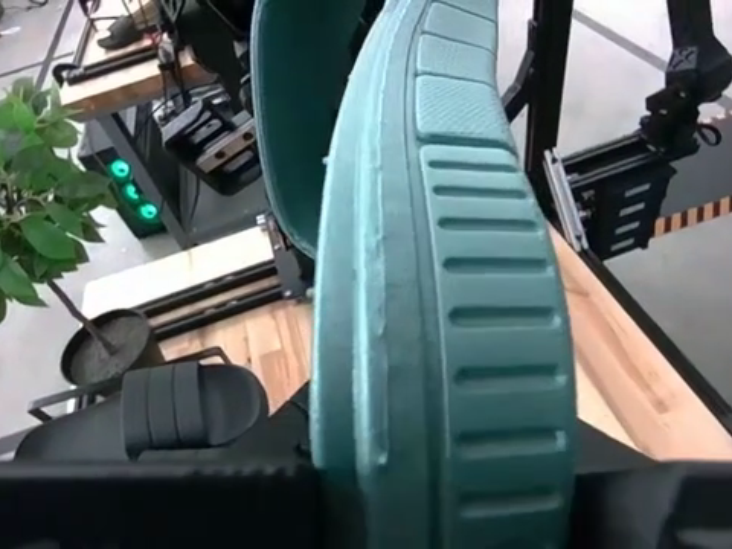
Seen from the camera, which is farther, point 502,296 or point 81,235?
point 81,235

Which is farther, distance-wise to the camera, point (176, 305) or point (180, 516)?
point (176, 305)

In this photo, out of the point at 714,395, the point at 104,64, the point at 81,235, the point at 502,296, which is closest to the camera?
the point at 502,296

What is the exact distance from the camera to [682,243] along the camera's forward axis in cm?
182.9

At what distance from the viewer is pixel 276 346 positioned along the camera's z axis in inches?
28.27

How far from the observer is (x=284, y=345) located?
0.72 metres

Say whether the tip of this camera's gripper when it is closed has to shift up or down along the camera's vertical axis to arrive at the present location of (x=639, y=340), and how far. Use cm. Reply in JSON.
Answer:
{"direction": "down", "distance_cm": 6.3}

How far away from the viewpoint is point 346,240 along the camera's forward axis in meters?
0.07

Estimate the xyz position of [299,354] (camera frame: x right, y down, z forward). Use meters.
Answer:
(-0.094, 0.113, 0.700)

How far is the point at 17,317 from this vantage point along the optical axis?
2.14 meters

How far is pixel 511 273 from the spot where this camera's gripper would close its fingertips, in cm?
5.2

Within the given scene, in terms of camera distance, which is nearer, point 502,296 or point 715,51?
point 502,296

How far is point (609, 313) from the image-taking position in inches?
25.56

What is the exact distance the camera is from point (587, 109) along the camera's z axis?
7.685ft

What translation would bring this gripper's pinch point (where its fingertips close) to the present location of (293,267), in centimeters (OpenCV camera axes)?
(-12.3, -3.1, 66.6)

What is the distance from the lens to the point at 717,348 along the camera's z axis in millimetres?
1532

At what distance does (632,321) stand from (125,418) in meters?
0.60

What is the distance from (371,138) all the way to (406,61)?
0.68 inches

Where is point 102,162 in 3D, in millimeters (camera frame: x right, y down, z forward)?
(-1072, -457, 2007)

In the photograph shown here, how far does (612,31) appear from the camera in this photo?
280.0 cm

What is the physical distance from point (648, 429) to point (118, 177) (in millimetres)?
2125

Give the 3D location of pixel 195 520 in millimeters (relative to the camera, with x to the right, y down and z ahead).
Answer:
(-12, 17, 34)

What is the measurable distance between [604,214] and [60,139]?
791 millimetres

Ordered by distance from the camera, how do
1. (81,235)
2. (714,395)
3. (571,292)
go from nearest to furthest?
(81,235) < (714,395) < (571,292)

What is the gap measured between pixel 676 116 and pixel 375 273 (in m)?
0.89

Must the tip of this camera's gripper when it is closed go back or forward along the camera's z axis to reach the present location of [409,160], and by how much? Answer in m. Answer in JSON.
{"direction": "back", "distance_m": 0.040}

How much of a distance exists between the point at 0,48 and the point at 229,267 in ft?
16.75
